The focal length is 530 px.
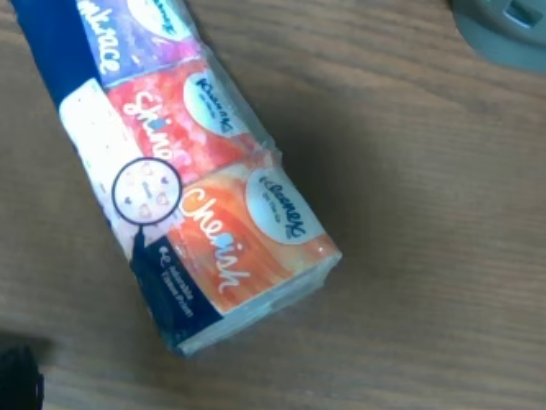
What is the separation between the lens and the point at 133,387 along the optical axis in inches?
9.36

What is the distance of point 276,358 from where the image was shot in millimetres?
247

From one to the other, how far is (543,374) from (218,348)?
157mm

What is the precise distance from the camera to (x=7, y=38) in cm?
29.1

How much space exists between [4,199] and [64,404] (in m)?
0.101

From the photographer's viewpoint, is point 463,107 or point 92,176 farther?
point 463,107

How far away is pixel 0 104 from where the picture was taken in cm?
27.8

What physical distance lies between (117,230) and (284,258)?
65mm

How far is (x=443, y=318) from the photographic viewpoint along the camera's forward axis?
0.851 feet

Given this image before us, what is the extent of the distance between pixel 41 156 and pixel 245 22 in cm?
13.5

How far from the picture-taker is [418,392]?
0.247 metres

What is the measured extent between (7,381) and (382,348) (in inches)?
7.61

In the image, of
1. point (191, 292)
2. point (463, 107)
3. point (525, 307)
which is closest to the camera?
point (191, 292)

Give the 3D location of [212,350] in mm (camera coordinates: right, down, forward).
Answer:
(-27, 66, 246)

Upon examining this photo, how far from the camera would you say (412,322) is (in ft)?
0.844

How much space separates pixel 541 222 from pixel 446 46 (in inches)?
4.64

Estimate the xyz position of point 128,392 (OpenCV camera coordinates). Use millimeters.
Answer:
(-62, 82, 237)

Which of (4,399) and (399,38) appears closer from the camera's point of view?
(4,399)

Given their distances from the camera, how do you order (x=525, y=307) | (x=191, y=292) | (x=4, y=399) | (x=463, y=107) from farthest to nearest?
1. (x=463, y=107)
2. (x=525, y=307)
3. (x=191, y=292)
4. (x=4, y=399)

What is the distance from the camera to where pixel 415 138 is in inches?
11.50

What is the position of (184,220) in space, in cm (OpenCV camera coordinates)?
(-3.3, 0.6, 20.5)

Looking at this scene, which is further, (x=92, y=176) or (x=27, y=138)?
(x=27, y=138)

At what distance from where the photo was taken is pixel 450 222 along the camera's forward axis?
277 millimetres
